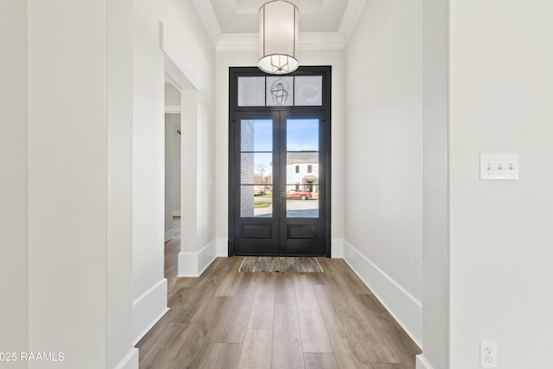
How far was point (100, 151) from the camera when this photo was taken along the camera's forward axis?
128cm

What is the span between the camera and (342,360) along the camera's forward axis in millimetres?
1735

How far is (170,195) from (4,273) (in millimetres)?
4360

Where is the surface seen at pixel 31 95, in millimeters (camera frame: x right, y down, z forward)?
(-1060, -386, 1226)

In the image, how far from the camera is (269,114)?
433 centimetres

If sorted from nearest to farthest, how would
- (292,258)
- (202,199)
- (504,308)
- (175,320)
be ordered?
(504,308) < (175,320) < (202,199) < (292,258)

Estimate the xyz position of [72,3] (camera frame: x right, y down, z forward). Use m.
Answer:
(-0.90, -0.80, 1.24)

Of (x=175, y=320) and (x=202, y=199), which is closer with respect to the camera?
(x=175, y=320)

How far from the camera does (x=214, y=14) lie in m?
3.68

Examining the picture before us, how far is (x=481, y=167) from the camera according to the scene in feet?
4.09

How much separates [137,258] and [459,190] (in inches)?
77.6

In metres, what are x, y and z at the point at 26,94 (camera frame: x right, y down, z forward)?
(-1.08, -0.39, 1.22)

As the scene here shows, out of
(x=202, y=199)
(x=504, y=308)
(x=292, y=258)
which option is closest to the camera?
(x=504, y=308)

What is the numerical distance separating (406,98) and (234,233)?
3.04 meters

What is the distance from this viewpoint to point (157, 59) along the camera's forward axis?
89.8 inches

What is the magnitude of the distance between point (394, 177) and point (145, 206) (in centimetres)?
199

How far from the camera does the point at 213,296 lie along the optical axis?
2722 mm

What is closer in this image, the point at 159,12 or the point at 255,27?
the point at 159,12

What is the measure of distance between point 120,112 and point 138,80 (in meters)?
0.75

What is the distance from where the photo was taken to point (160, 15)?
7.62 ft

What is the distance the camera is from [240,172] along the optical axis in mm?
4344

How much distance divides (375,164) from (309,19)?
7.58ft
